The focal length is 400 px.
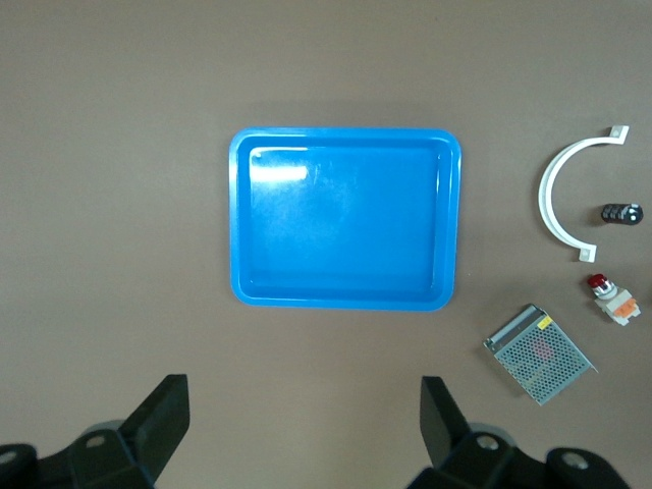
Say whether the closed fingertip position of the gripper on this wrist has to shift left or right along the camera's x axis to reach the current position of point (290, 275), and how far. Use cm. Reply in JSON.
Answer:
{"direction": "left", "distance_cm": 5.0}

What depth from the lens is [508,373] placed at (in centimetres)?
62.9

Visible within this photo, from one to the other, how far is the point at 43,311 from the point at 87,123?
1.044 feet

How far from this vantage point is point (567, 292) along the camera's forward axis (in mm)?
607

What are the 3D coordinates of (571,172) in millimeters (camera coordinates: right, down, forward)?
(359, -113, 582)

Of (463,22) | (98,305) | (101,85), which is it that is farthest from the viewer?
(98,305)

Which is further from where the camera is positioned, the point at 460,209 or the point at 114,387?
the point at 114,387

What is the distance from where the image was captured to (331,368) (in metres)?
0.642

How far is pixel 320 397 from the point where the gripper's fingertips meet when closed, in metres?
0.519

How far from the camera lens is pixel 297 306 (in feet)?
1.971

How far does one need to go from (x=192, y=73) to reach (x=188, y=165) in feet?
0.447

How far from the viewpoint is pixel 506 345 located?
22.95 inches

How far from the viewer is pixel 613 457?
2.096 ft

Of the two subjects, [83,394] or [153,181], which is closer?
[153,181]

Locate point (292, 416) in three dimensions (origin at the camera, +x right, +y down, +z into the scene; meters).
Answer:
(-0.061, 0.279, 0.656)

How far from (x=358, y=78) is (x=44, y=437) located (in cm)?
79.9

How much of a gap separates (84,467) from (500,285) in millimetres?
610

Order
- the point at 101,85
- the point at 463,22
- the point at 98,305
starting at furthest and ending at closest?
the point at 98,305
the point at 101,85
the point at 463,22

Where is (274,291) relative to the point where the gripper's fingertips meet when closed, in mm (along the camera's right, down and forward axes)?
(-75, 4, 450)

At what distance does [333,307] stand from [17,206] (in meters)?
0.533

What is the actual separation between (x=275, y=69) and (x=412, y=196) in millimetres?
277

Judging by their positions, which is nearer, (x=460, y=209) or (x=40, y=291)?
(x=460, y=209)

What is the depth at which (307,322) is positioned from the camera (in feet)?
2.077

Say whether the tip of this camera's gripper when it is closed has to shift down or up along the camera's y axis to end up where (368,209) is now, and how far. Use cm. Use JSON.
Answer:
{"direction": "up", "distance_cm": 12.3}

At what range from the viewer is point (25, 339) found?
66.1cm

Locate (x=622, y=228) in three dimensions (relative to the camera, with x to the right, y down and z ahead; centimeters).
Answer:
(44.2, -3.0, 58.8)

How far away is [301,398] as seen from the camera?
651 millimetres
